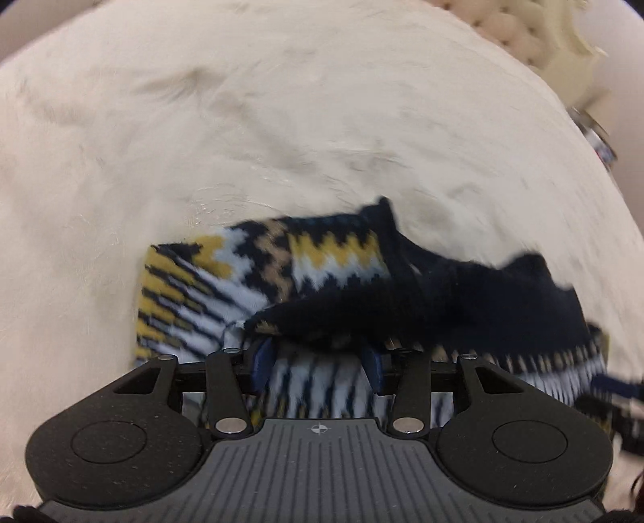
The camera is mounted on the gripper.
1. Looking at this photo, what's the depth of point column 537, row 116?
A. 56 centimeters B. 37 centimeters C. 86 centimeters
A. 56 centimeters
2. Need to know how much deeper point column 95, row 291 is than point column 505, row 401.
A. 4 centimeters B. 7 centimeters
B. 7 centimeters
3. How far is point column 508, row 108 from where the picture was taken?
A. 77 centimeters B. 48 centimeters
B. 48 centimeters
